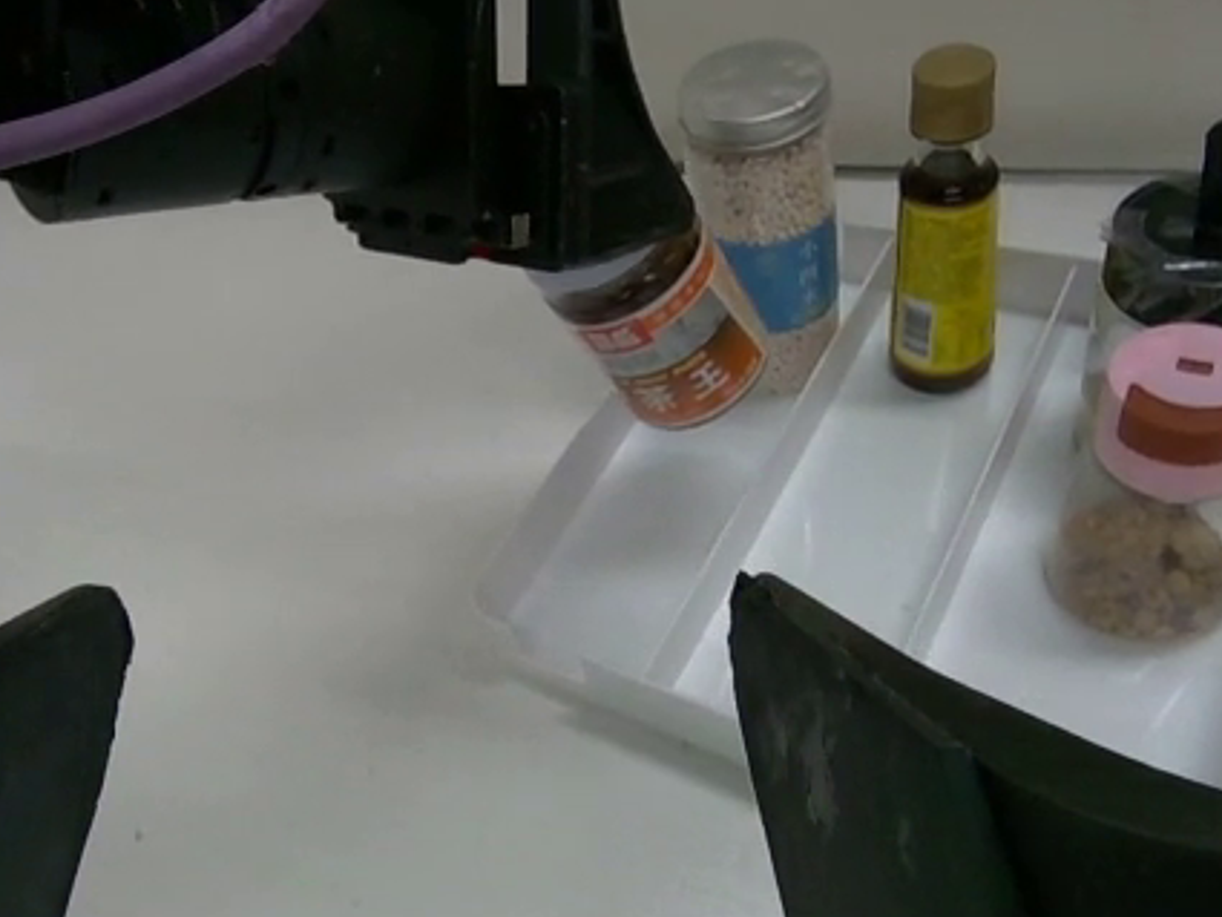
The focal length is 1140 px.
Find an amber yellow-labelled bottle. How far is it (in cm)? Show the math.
Position in the image: (941, 320)
Edges: (901, 214), (995, 222)
Apparent size = sqrt((995 - 901)^2 + (222 - 214)^2) = 94 px
Actual size: about 3.5 cm
Depth = focal length * actual size / apparent size = 1140 * 3.5 / 94 = 42.4 cm
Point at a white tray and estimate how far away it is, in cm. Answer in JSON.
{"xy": [898, 504], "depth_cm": 46.8}
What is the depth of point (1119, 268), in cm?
38.9
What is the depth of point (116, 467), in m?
0.616
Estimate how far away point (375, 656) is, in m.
0.491
